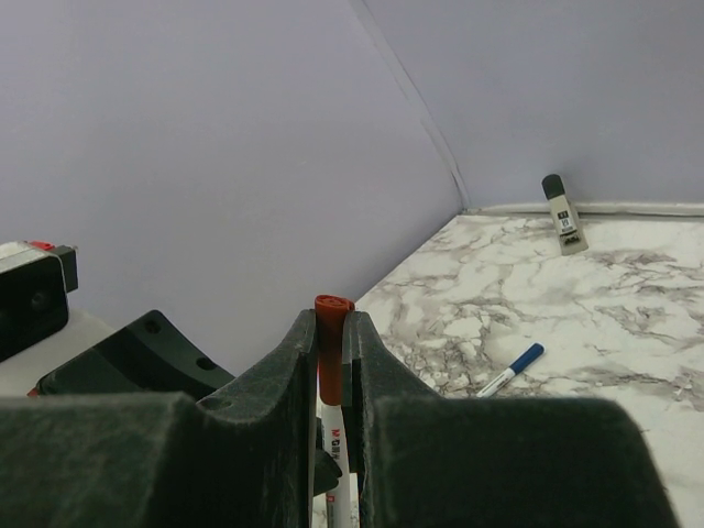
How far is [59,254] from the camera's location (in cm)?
19.7

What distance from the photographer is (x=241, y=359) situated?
2.432ft

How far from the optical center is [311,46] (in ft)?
2.371

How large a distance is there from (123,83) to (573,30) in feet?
1.965

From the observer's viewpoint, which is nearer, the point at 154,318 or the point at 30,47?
the point at 154,318

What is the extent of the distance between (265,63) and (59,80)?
0.290m

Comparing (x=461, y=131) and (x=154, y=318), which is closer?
(x=154, y=318)

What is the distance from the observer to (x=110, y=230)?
2.055 ft

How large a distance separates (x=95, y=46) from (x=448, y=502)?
0.737 meters

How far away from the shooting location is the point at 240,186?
2.301 feet

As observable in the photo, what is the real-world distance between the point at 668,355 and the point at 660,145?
0.927 ft

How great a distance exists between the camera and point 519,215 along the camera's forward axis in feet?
2.438

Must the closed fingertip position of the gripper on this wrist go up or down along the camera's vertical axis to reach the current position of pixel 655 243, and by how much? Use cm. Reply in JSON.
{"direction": "up", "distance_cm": 4.5}

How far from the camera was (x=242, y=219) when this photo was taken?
2.327ft

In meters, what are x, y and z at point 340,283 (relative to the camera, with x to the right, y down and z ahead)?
(-0.025, 0.032, 0.806)

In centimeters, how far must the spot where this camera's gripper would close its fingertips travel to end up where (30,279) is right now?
13.5

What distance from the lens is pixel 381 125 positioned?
79.8cm

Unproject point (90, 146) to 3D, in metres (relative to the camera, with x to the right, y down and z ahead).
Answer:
(-0.369, -0.167, 0.601)

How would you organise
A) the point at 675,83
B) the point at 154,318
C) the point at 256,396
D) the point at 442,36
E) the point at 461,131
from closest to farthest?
the point at 256,396 → the point at 154,318 → the point at 675,83 → the point at 442,36 → the point at 461,131

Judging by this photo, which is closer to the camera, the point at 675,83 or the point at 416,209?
the point at 675,83

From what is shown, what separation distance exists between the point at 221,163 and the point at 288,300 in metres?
0.256

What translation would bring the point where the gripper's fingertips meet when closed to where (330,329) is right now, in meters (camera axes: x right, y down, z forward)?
(0.000, 0.001, -0.014)

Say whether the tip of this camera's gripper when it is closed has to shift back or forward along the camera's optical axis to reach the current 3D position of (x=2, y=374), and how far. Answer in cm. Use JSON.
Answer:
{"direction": "forward", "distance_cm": 3.1}

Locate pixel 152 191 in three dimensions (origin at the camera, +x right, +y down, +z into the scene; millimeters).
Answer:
(-302, -111, 644)

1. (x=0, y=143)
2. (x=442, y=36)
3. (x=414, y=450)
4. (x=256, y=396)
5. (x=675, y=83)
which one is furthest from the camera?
(x=442, y=36)

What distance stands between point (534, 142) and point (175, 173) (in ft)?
1.815

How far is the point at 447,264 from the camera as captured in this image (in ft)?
2.394
